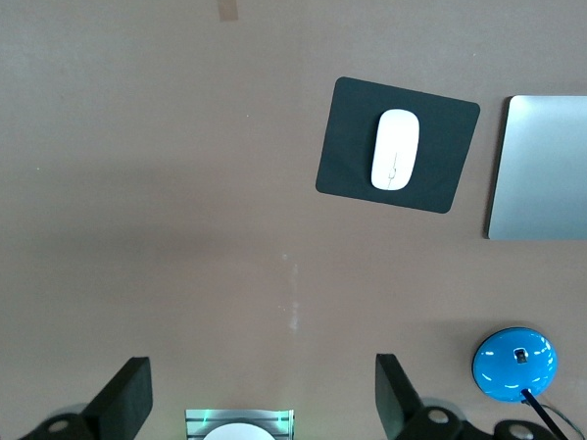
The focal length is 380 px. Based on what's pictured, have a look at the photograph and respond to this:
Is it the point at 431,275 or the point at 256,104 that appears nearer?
the point at 256,104

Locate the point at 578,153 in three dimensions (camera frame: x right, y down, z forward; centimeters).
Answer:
(41.3, -9.7, 55.0)

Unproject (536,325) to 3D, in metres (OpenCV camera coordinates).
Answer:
(0.410, 0.179, 0.641)

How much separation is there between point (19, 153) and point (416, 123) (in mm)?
558

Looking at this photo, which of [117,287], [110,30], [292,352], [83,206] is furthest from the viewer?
[292,352]

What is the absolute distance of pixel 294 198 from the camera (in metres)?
0.561

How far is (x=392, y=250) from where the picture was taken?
591 mm

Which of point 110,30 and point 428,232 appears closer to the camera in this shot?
point 110,30

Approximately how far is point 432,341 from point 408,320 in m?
0.062

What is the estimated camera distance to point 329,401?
2.210 ft

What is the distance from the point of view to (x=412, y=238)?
0.586 metres

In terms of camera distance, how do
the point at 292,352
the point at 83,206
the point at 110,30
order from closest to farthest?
the point at 110,30 → the point at 83,206 → the point at 292,352

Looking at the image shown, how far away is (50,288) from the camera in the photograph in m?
0.591

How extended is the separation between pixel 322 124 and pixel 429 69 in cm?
16.2

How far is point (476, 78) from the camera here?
1.704 ft

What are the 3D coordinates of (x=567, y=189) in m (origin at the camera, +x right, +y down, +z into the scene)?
(0.409, -0.045, 0.566)

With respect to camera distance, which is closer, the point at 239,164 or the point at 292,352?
the point at 239,164

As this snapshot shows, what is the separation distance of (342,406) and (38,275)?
552 mm

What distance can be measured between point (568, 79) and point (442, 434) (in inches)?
23.64

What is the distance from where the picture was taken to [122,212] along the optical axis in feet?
1.831

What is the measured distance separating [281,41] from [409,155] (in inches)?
9.07

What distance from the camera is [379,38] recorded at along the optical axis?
1.640 feet

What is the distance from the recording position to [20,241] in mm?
566
